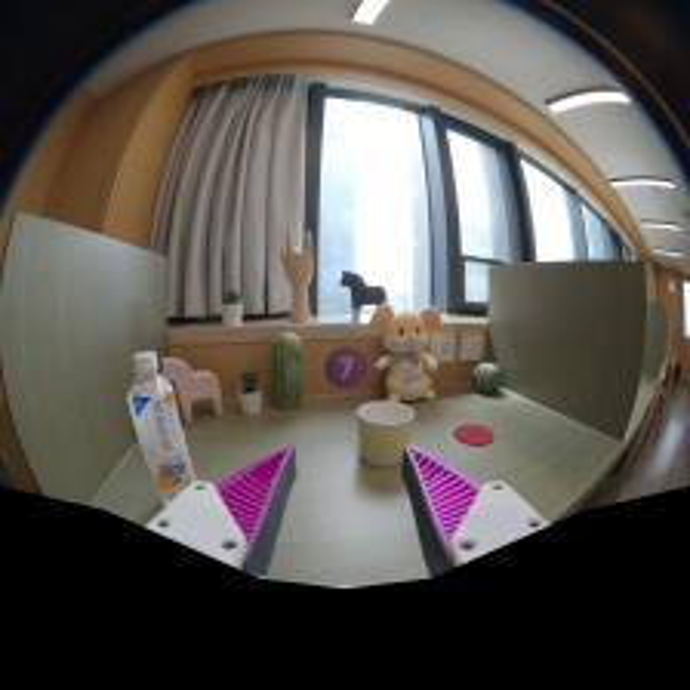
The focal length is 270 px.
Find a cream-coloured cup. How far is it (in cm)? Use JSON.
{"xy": [383, 432], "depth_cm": 39.4}
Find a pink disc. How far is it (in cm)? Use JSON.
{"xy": [472, 435], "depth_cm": 48.9}
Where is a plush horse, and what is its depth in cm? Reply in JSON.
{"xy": [368, 294], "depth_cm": 79.4}
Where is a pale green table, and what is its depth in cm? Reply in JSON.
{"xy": [309, 525], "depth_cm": 28.0}
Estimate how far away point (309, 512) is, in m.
0.30
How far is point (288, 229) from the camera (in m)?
0.75
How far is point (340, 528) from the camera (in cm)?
27.6
